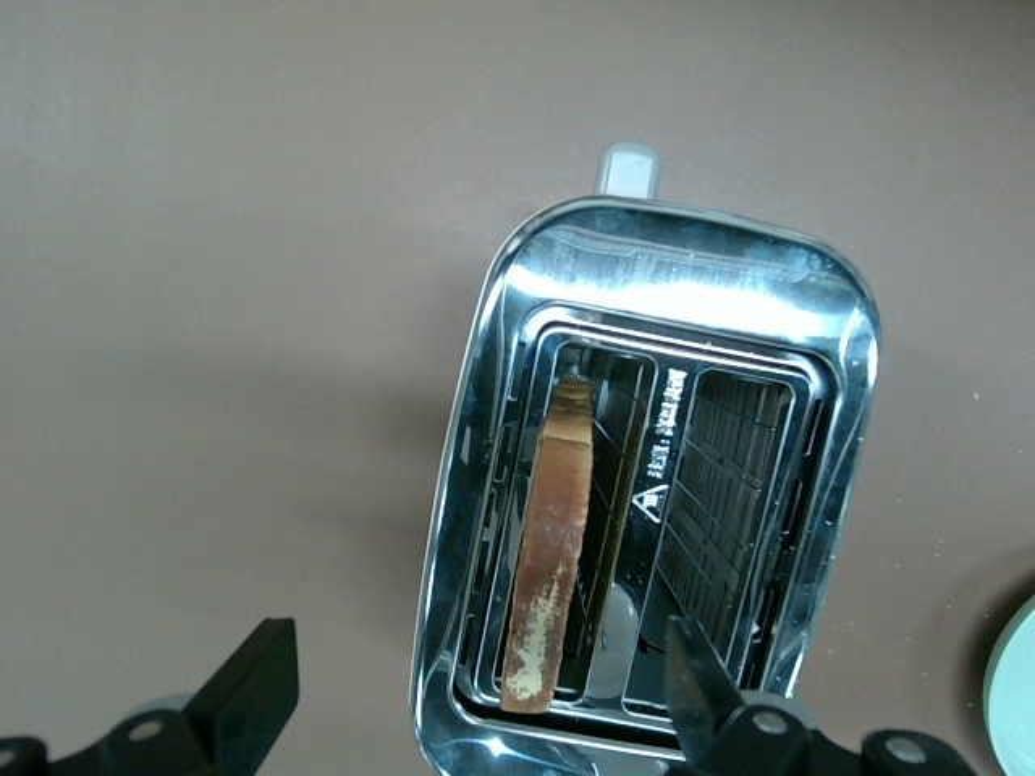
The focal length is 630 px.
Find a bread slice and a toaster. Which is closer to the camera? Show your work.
Bread slice: pixel (550, 534), depth ≈ 19.2 cm
Toaster: pixel (841, 324), depth ≈ 22.6 cm
Comparison: 19.2 < 22.6
Closer: bread slice
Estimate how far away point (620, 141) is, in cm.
39.4
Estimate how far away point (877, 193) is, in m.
0.399
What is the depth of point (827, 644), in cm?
43.7
